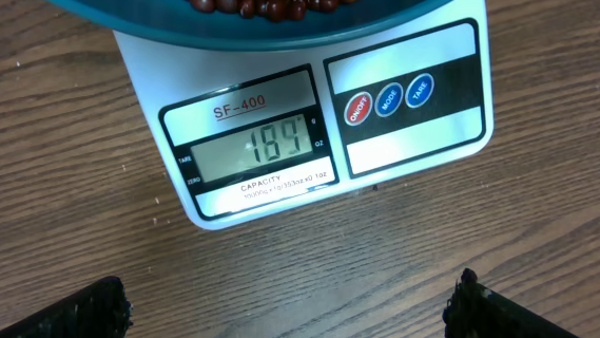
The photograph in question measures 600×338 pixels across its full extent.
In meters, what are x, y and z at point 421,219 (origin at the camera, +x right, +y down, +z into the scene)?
(0.066, 0.027, 0.187)

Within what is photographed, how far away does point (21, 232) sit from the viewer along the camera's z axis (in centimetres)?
17.2

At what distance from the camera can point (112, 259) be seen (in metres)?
0.178

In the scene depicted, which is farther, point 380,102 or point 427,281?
point 427,281

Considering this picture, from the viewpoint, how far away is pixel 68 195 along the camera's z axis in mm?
170

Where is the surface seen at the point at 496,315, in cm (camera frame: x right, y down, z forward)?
(4.5, 3.4, 7.8)

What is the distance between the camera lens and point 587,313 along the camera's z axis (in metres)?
0.208

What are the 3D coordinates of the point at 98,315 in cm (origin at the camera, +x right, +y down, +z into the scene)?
(-4.9, 3.6, 8.1)

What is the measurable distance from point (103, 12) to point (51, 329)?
0.063 m

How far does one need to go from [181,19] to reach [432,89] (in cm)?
11.2

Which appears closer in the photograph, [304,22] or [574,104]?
[304,22]

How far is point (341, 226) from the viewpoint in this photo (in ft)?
0.606

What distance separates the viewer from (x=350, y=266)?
190 mm

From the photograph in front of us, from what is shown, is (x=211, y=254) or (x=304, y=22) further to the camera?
(x=211, y=254)

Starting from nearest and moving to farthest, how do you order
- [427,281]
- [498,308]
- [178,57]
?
[498,308] → [178,57] → [427,281]

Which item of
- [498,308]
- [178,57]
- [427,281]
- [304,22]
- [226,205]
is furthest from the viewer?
[427,281]

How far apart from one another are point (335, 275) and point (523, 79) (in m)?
0.142

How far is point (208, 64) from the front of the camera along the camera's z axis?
0.467 ft

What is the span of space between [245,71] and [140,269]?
119 mm

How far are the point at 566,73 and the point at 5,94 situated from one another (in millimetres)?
278

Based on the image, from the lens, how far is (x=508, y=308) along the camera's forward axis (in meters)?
0.076

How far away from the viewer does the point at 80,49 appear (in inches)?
6.21

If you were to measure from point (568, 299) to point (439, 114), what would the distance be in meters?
0.150
